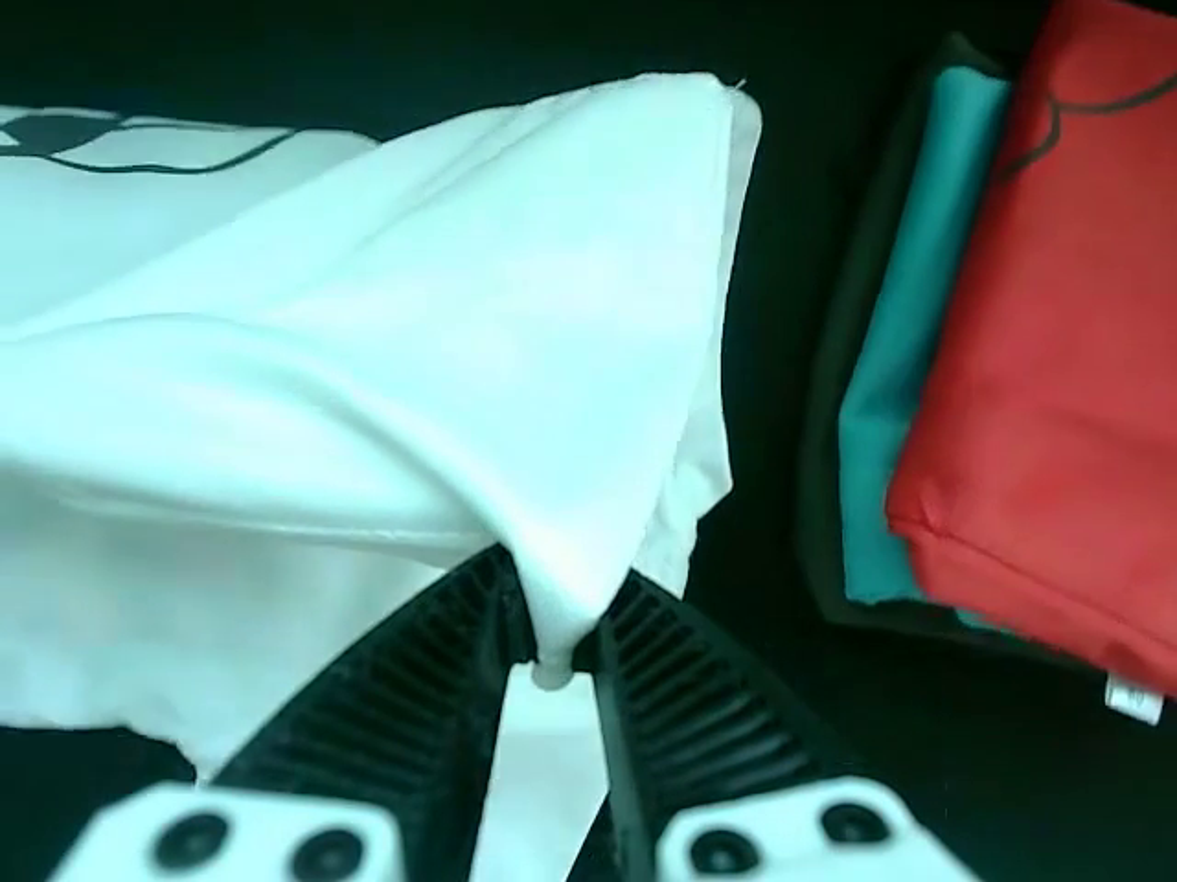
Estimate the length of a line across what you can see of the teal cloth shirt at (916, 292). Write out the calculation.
Physical size ≈ 13.9 cm
Endpoints: (865, 601), (954, 68)
Apparent size = sqrt((954 - 865)^2 + (601 - 68)^2) = 540 px
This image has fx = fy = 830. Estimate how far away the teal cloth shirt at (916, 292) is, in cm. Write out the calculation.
Distance from the camera = focal length * physical size / apparent size = 830 * 13.9 / 540 = 21.4 cm
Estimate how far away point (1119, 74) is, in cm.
19.9
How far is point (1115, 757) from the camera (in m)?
0.257
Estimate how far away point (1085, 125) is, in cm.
19.8
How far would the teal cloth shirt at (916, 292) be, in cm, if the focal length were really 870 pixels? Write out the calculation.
Distance from the camera = focal length * physical size / apparent size = 870 * 13.9 / 540 = 22.4 cm
